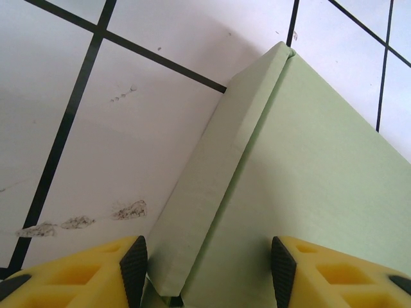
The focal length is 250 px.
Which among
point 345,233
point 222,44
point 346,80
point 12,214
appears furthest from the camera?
point 346,80

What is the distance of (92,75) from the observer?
10.6cm

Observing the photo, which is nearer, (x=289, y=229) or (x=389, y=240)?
(x=289, y=229)

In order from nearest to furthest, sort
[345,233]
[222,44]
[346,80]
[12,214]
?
[12,214], [345,233], [222,44], [346,80]

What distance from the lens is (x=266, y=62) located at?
103 mm

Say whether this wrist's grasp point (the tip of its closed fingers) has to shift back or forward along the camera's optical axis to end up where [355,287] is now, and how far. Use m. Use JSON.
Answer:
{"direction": "back", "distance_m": 0.035}

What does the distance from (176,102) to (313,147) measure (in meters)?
0.065

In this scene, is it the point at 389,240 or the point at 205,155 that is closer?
the point at 205,155

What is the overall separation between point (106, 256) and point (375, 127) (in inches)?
8.13

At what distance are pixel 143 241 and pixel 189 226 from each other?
0.89 inches

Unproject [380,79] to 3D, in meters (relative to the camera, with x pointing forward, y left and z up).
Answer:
(0.201, -0.141, 0.061)

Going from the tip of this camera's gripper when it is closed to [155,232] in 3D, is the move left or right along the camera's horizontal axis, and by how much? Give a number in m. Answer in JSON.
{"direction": "left", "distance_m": 0.022}

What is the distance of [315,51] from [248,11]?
0.056 metres

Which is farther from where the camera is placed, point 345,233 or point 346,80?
point 346,80

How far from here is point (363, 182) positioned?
0.118m

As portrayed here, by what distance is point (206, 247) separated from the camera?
0.270 ft

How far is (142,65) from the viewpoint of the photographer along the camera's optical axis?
116 mm

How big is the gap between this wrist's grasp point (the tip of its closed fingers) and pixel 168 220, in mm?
20

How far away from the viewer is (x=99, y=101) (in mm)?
106

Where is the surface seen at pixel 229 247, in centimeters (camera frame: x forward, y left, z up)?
(8.5, -0.8, -3.1)

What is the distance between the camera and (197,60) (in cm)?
12.8

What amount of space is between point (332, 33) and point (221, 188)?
0.159 m

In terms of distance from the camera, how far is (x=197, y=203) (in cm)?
8.6

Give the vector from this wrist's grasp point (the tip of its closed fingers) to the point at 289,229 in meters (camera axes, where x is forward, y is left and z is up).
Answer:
(0.004, -0.032, 0.006)

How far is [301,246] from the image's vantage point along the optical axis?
80 mm

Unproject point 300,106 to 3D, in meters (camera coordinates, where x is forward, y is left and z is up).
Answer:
(0.103, -0.039, 0.020)

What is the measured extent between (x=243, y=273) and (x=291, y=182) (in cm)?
3.8
